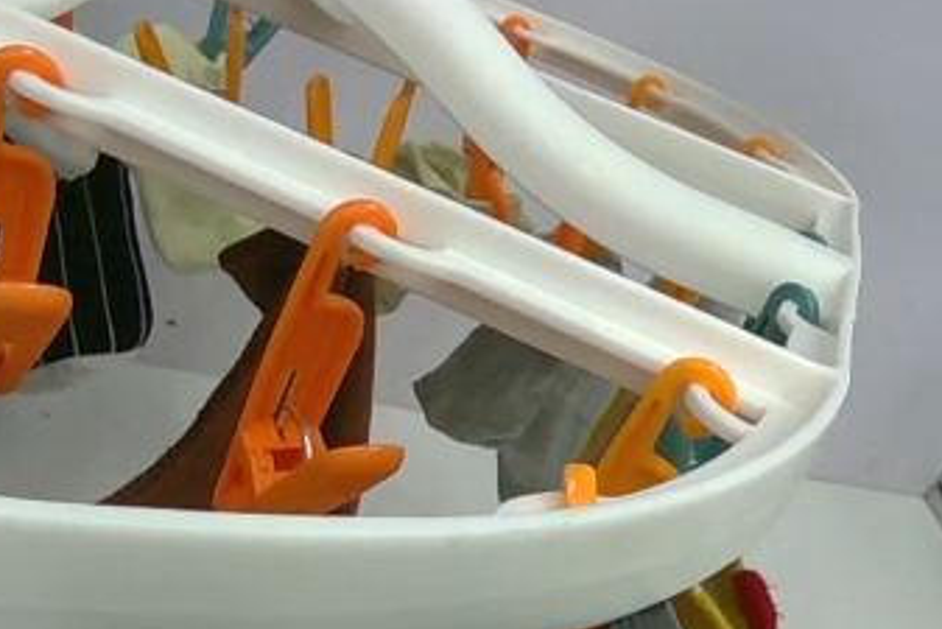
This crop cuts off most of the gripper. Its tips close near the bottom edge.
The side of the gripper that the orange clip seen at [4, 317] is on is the left.
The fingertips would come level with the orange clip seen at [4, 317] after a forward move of 0.058 m.
